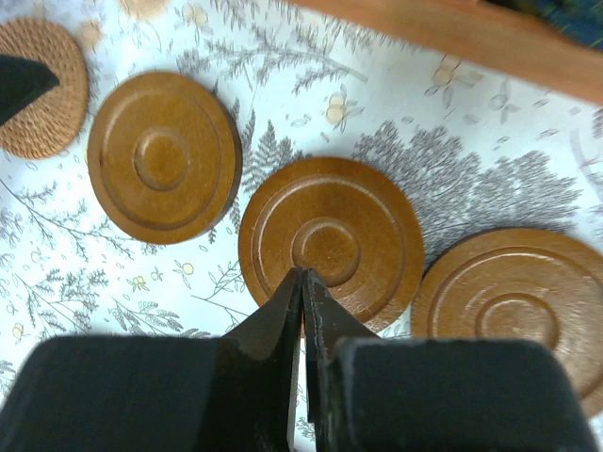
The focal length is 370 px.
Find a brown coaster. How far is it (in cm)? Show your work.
Pixel: (330, 216)
Edge pixels: (243, 218), (423, 259)
Size in the image = √((423 − 243)² + (259 − 218)²) = 185 px
Real size ≈ 10.6 cm
Distance = focal length × real size / size in the image = 370 × 10.6 / 185 = 21.2 cm
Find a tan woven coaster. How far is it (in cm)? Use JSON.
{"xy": [42, 129], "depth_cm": 25.9}
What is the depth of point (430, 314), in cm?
20.1
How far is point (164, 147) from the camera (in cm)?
23.6
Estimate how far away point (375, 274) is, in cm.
20.8
